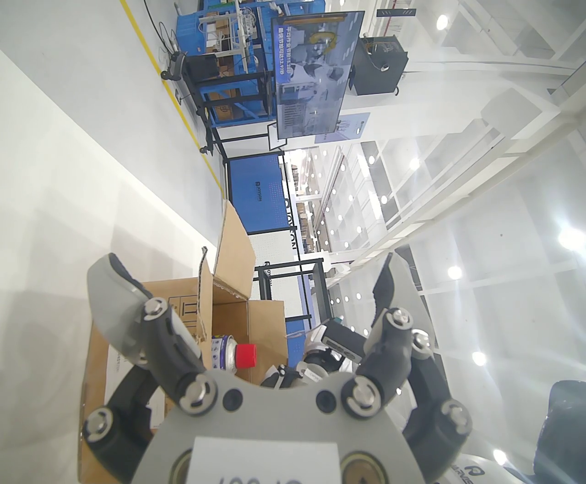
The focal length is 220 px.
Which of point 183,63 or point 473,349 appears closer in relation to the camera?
point 183,63

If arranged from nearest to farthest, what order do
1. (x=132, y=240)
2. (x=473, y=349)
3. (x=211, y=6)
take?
1. (x=132, y=240)
2. (x=211, y=6)
3. (x=473, y=349)

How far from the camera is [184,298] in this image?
28.2 cm

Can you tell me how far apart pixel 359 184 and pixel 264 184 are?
2937 millimetres

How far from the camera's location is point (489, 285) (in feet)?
13.231

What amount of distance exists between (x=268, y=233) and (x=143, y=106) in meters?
2.311

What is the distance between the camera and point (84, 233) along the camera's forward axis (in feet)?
0.893

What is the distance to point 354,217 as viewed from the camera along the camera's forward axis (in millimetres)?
5988

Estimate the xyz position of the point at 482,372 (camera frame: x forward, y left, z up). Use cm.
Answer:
(406.3, -404.7, -252.2)

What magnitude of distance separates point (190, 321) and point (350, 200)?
6.152 meters

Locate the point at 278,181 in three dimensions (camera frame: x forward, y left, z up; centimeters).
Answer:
(382.9, 2.9, 111.8)

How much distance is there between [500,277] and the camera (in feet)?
12.701

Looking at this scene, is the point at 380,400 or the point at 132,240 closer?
the point at 380,400

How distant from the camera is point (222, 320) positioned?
55.8cm

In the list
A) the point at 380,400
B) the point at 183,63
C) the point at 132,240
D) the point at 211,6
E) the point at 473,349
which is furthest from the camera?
the point at 473,349

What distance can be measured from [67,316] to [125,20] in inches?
86.62

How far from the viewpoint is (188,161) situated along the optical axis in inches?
92.47

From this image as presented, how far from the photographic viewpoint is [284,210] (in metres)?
3.668

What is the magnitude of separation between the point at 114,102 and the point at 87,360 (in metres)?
1.620

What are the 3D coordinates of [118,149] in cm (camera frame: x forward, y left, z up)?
(127.3, 97.5, 57.9)

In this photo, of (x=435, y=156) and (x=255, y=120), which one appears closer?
(x=255, y=120)

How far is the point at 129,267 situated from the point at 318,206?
5.917 m

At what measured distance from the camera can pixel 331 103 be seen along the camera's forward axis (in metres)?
2.614
